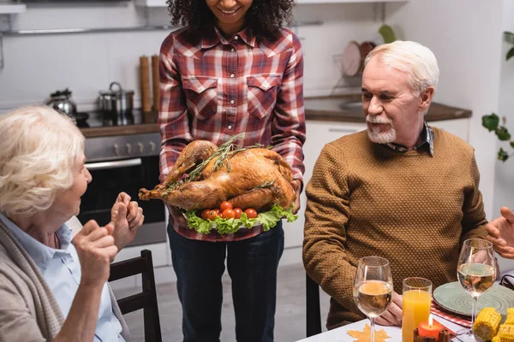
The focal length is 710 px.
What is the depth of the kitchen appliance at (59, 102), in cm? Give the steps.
Endpoints: (49, 96), (77, 111)
Actual span ≈ 16.7 cm
Span in pixels = √((77 - 49)² + (111 - 96)²) = 32 px
Depth = focal length × actual span / span in pixels = 710 × 16.7 / 32 = 370.5 cm
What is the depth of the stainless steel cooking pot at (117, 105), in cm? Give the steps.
Endpoints: (115, 81), (115, 124)
Actual span ≈ 23.8 cm
Span in pixels = 124 - 81 = 43 px
Depth = focal length × actual span / span in pixels = 710 × 23.8 / 43 = 393.0 cm
